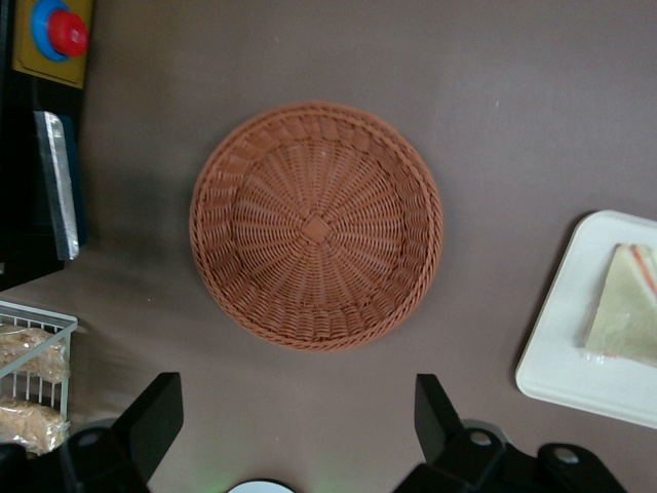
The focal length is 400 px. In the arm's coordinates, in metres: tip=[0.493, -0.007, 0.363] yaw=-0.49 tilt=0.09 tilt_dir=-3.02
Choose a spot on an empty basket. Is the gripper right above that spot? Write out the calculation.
Empty basket: pixel (316, 227)
Going straight down, the gripper lands at: (339, 234)
Offset right in the image ≈ -0.028 m
Offset up in the image ≈ 0.009 m
Image right, in the arm's axes = (cos(yaw), sin(yaw)) = (cos(-0.49), sin(-0.49)) = (0.882, -0.471)
Image up, in the arm's axes = (-sin(yaw), cos(yaw)) = (0.471, 0.882)
Move = offset right * image right + offset up * image up = -0.028 * (0.882, -0.471) + 0.009 * (0.471, 0.882) = (-0.020, 0.021) m
Target = tip + move = (0.493, -0.007) + (-0.020, 0.021) = (0.473, 0.014) m
Length of the move = sqrt((-0.020)^2 + 0.021^2) = 0.029 m
Lined up (within 0.02 m)? 0.029 >= 0.02, so no
